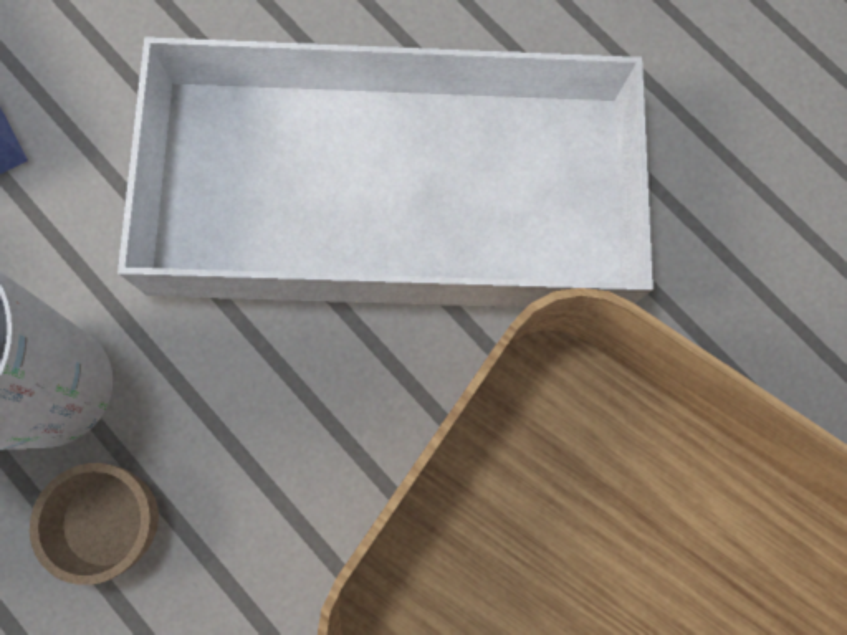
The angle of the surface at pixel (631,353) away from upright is 0°.
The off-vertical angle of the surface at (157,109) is 0°.
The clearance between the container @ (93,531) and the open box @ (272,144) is 8.2 cm.
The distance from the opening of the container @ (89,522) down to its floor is 2.1 cm.
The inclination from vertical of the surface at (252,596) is 90°.
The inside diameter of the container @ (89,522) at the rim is 4.3 cm.
